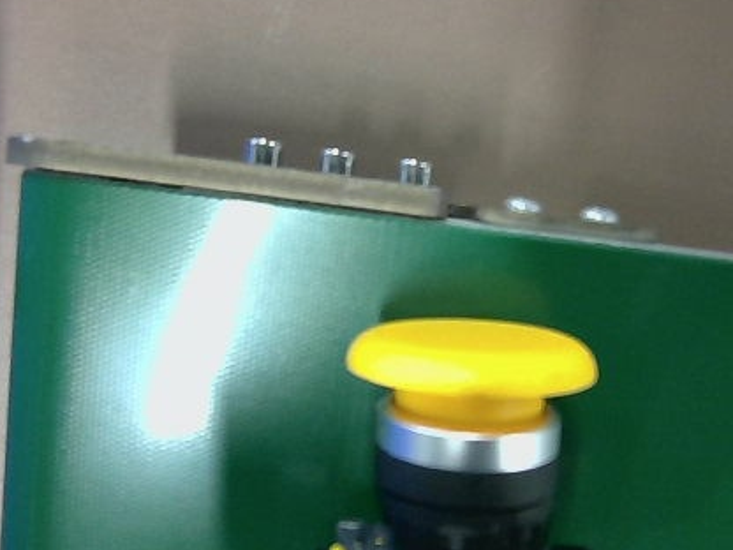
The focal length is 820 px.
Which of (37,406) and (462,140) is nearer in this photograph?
(37,406)

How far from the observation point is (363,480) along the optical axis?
15.5 centimetres

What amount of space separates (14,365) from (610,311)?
0.112m

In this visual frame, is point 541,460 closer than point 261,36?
Yes

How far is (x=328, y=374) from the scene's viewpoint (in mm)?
152

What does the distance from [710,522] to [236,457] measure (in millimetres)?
93

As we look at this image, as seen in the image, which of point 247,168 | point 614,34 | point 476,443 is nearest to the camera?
point 476,443

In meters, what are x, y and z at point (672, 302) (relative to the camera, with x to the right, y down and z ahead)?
(0.057, 0.005, 0.150)

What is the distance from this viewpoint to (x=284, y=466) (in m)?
0.155

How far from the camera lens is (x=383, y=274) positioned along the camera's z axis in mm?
150

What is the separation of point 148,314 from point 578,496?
0.088 metres

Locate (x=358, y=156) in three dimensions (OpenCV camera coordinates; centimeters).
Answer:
(-0.2, -3.1, 21.6)

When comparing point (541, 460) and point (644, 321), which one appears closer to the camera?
point (541, 460)

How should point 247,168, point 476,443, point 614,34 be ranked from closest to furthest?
point 476,443 → point 247,168 → point 614,34

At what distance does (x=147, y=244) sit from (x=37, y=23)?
0.098 metres

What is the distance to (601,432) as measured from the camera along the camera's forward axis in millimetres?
153

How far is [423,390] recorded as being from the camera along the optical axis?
12.8 centimetres

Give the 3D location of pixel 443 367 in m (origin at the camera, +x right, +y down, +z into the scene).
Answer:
(0.012, 0.014, 0.127)

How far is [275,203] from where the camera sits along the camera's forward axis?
14.8 cm

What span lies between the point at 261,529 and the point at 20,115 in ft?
0.425

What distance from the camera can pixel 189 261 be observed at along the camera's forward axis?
150mm

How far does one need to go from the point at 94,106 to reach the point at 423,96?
0.281ft

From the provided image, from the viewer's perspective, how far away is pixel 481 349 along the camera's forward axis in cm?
13.0
